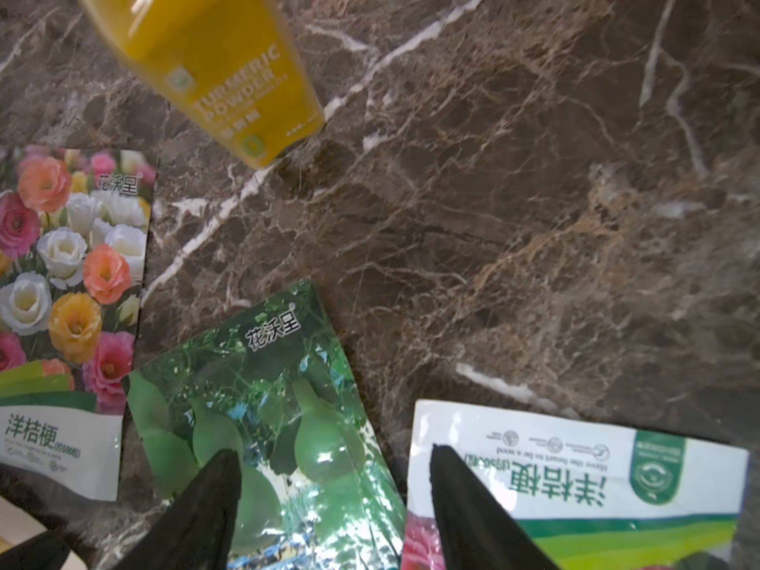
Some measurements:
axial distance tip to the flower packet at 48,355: 82 mm
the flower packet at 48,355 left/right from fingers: left by 164 mm
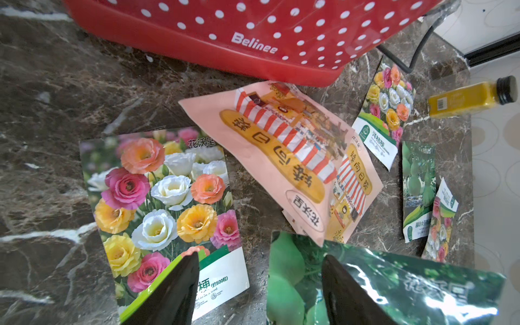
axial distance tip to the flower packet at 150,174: 84 mm
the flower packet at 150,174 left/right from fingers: left by 99 mm
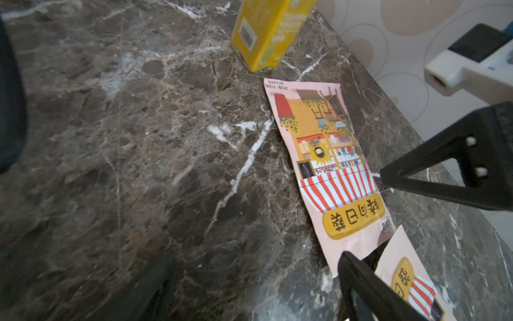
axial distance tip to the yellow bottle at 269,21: 111 mm
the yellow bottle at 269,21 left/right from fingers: right by 12 mm
